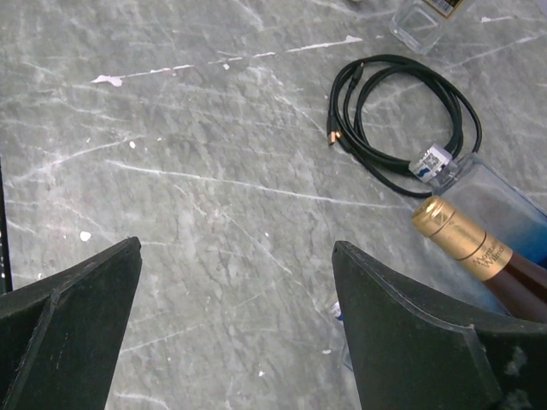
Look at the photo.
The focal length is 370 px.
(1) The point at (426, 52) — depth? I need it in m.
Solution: 0.47 metres
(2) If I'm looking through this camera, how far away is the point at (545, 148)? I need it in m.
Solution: 0.47 metres
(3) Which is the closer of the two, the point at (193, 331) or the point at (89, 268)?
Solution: the point at (89, 268)
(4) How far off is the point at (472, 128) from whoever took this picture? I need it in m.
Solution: 0.46 metres
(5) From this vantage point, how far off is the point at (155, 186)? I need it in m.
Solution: 0.38 metres
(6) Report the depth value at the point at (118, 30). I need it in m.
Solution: 0.42 metres
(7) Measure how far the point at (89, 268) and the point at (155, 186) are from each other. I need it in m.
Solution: 0.29 metres
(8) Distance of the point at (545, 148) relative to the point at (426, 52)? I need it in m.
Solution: 0.19 metres
